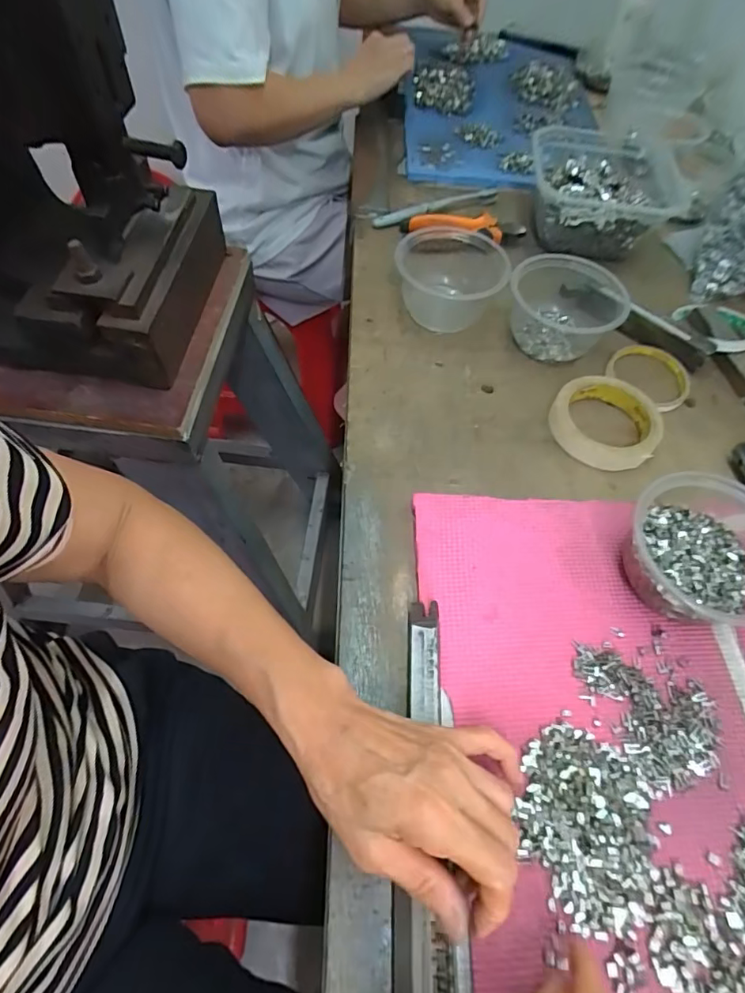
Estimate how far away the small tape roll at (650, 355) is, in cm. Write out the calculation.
Endpoints: (615, 351), (686, 400)
True size ≈ 9.1 cm
Size in the image = sqrt((686 - 615)^2 + (400 - 351)^2) = 86 px
Focal length ≈ 500 px
Depth = focal length * true size / size in the image = 500 * 9.1 / 86 = 52.9 cm
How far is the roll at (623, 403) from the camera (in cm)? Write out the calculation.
Endpoints: (547, 424), (663, 424)
True size ≈ 11.0 cm
Size in the image = 663 - 547 = 116 px
Depth = focal length * true size / size in the image = 500 * 11.0 / 116 = 47.4 cm
